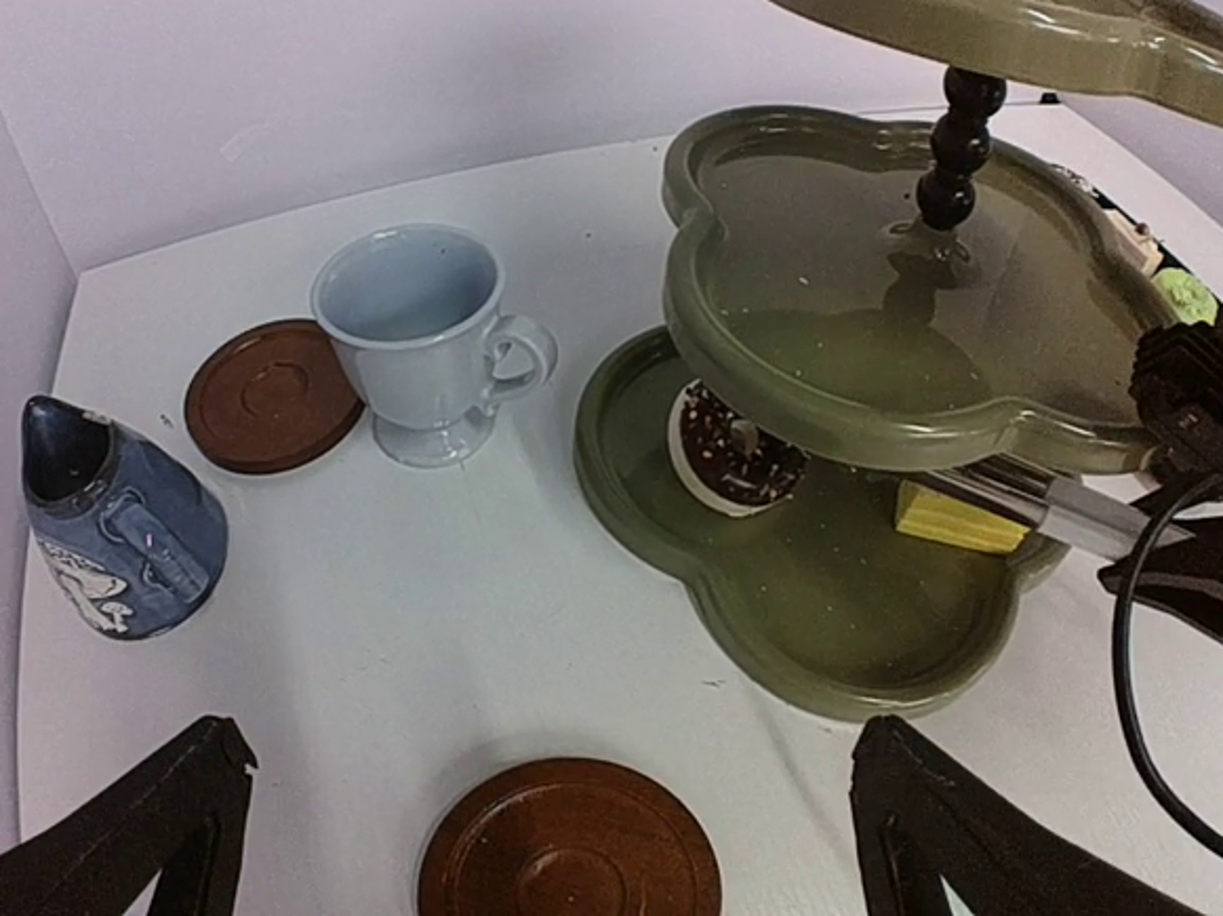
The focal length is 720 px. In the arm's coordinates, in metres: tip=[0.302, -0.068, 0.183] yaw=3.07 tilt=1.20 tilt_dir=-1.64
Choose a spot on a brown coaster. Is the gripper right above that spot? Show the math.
Brown coaster: pixel (571, 837)
Where the gripper would land: (554, 875)
Gap right in the picture ≈ 0.006 m
Gap up in the picture ≈ 0.014 m
Picture right, in the arm's axes = (cos(yaw), sin(yaw)) = (cos(3.07), sin(3.07)) = (-0.997, 0.072)
Picture up, in the arm's axes = (-sin(yaw), cos(yaw)) = (-0.072, -0.997)
Move = gap right × picture right + gap up × picture up = 0.006 × (-0.997, 0.072) + 0.014 × (-0.072, -0.997) = (-0.007, -0.014) m
Target = tip + move = (0.302, -0.068) + (-0.007, -0.014) = (0.295, -0.082) m
Length of the move = √((-0.007)² + (-0.014)²) = 0.016 m
Lined up (within 0.02 m)? 0.016 < 0.02, so yes
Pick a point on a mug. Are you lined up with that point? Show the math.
Mug: pixel (409, 295)
Where the gripper would land: (554, 875)
Gap right in the picture ≈ -0.072 m
Gap up in the picture ≈ 0.249 m
Picture right, in the arm's axes = (cos(yaw), sin(yaw)) = (cos(3.07), sin(3.07)) = (-0.997, 0.072)
Picture up, in the arm's axes = (-sin(yaw), cos(yaw)) = (-0.072, -0.997)
Move = gap right × picture right + gap up × picture up = -0.072 × (-0.997, 0.072) + 0.249 × (-0.072, -0.997) = (0.054, -0.253) m
Target = tip + move = (0.302, -0.068) + (0.054, -0.253) = (0.356, -0.321) m
Length of the move = √(0.054² + (-0.253)²) = 0.259 m
Lined up (within 0.02 m)? 0.259 ≥ 0.02, so no
